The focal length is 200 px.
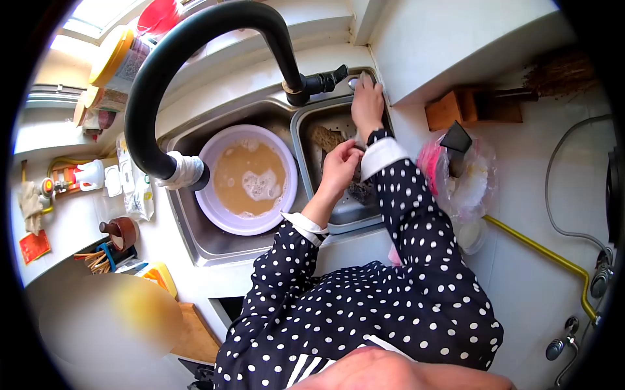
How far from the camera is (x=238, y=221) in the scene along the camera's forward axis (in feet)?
1.916

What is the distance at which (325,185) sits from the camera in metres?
0.345

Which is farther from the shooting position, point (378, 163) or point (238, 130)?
point (238, 130)

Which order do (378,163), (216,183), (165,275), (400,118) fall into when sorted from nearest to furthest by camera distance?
(378,163) → (400,118) → (165,275) → (216,183)

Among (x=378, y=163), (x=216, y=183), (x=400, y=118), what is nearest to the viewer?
(x=378, y=163)

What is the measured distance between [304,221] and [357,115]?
0.236m

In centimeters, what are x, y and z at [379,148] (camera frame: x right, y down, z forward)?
(11.3, -9.2, 34.1)

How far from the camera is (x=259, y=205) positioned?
24.62 inches

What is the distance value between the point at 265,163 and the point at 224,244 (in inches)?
11.06

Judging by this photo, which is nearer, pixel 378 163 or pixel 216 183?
pixel 378 163

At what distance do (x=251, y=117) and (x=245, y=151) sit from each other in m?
0.116

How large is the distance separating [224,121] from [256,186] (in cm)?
22.8

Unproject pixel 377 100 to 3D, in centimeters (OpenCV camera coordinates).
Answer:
(12.7, -20.6, 36.8)

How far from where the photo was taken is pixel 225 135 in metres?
0.549

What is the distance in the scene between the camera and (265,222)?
592 mm

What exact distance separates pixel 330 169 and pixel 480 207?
1.054ft

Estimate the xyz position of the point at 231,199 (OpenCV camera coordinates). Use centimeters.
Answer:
(-28.2, 0.1, 61.9)

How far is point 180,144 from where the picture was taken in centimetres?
46.4

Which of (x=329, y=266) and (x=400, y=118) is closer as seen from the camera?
(x=400, y=118)

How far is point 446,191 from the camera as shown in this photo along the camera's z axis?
28.9cm

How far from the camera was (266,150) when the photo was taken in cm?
59.2

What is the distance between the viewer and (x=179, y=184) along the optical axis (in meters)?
0.186

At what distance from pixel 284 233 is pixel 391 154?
0.764ft
